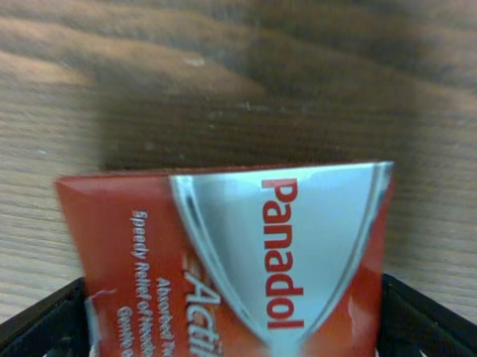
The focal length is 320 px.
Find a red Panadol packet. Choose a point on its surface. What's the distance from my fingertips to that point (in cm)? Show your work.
Where the fingertips would meet: pixel (224, 293), depth ≈ 9.5 cm
Red Panadol packet: pixel (232, 253), depth ≈ 7.7 cm
Ahead = object depth − fingertip depth = 7.7 − 9.5 = -1.8 cm
Right of the fingertips ≈ 0.2 cm
Down from the fingertips ≈ -1.6 cm
Total distance = √(ahead² + right² + down²) = √((-1.8)² + 0.2² + (-1.6)²) = 2.4 cm
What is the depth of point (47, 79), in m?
0.115
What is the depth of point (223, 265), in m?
0.078
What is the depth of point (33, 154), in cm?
11.8
